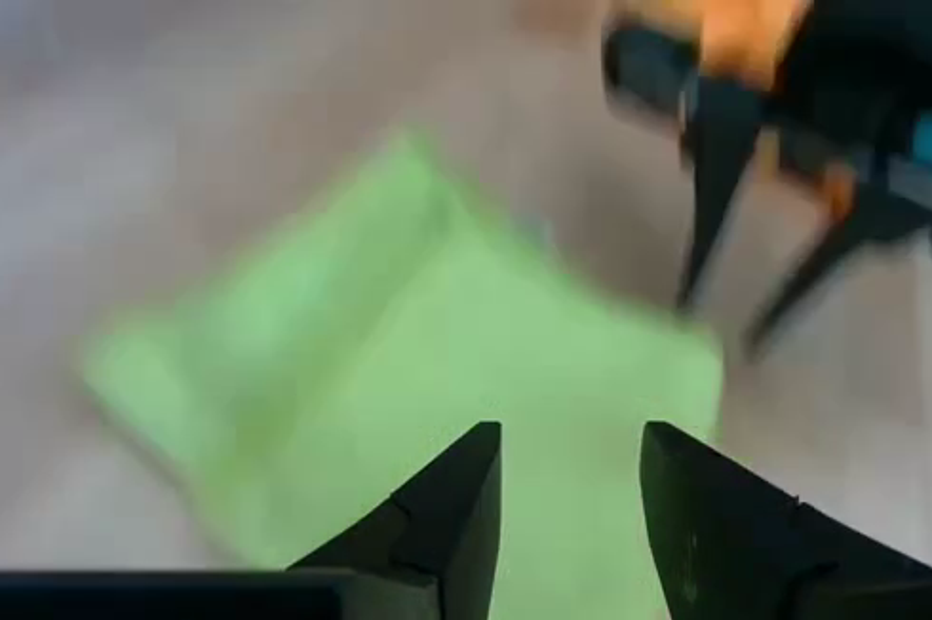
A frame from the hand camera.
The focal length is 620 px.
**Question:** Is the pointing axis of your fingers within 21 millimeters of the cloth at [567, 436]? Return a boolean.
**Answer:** false

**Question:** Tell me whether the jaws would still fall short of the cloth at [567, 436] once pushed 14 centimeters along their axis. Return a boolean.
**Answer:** false

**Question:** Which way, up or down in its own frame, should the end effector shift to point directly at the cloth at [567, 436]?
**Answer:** down

